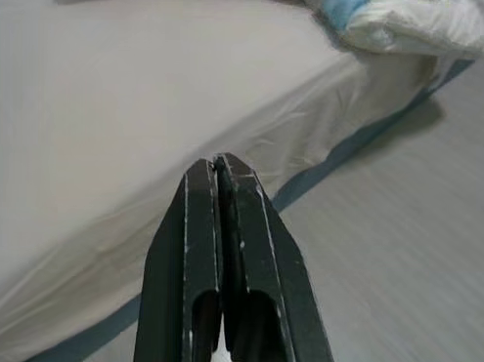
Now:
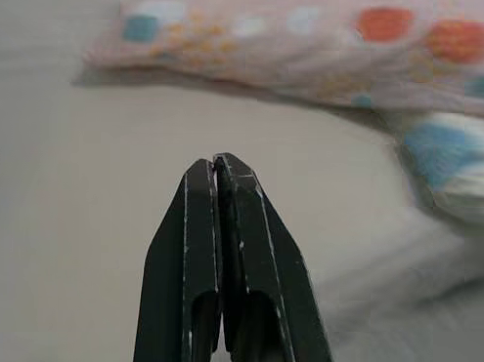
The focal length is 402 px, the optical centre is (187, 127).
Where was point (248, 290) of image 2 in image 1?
on the gripper
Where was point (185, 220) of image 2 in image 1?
on the gripper
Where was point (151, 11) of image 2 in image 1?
out of view
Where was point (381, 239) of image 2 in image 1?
[317, 65]
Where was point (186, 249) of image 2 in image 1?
on the gripper
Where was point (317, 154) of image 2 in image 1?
[262, 23]
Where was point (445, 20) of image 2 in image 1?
out of view
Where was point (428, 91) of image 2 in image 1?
out of view
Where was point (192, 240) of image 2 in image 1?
on the gripper
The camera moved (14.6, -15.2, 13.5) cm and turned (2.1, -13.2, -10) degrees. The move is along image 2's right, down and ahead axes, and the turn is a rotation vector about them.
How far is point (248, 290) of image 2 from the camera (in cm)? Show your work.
Same point in image 1: it moves with the camera, so can't triangulate
Estimated depth: about 6.5 cm
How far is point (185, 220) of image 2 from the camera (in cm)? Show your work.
Same point in image 1: it moves with the camera, so can't triangulate
Estimated depth: about 7.8 cm
